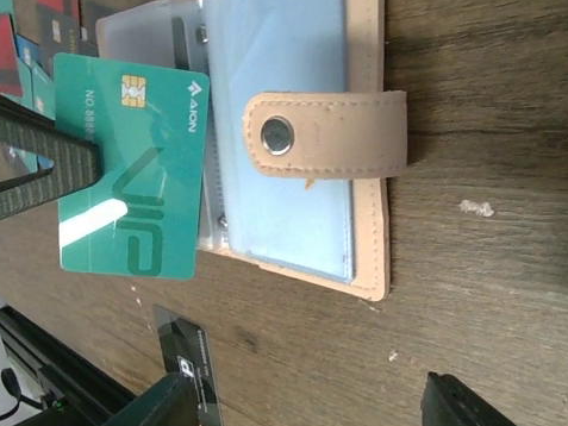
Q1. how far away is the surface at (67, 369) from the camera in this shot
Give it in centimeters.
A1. Approximately 46.8 cm.

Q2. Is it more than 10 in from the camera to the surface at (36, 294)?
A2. Yes.

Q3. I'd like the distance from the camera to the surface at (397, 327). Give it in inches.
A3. Approximately 5.8 in.

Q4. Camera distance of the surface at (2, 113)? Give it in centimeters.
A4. Approximately 16.4 cm.

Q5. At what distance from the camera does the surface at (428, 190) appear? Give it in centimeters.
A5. Approximately 12.9 cm.

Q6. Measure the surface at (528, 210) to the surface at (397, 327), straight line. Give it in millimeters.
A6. Approximately 58 mm.

